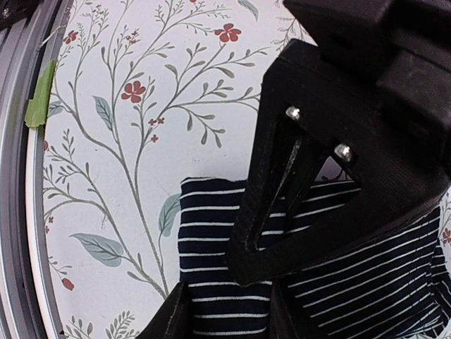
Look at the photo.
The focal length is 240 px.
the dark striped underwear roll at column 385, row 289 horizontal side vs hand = right
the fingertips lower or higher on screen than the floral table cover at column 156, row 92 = lower
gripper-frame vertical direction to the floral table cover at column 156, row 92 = up
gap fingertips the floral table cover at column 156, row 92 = 11.6 cm
